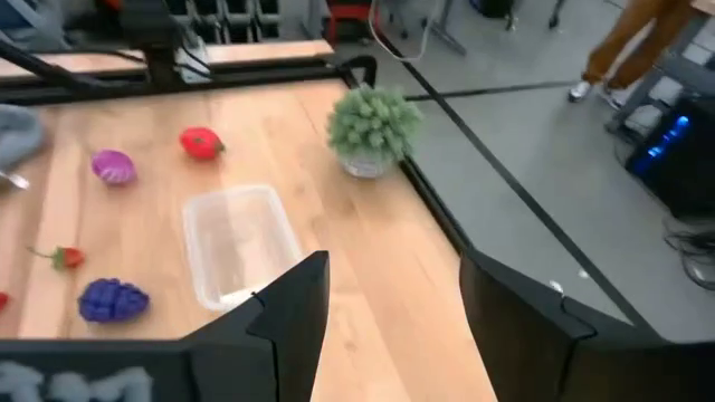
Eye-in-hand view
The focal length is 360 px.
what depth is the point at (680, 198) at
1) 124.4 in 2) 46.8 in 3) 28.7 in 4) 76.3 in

4) 76.3 in

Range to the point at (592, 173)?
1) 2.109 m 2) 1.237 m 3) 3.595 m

1) 2.109 m

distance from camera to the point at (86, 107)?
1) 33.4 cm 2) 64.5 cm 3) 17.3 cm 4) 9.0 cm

2) 64.5 cm

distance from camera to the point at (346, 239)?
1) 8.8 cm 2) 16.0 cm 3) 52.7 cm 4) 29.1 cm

3) 52.7 cm

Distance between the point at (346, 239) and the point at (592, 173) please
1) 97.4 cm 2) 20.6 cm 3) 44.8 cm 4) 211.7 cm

4) 211.7 cm

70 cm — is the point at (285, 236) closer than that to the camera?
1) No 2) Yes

2) Yes

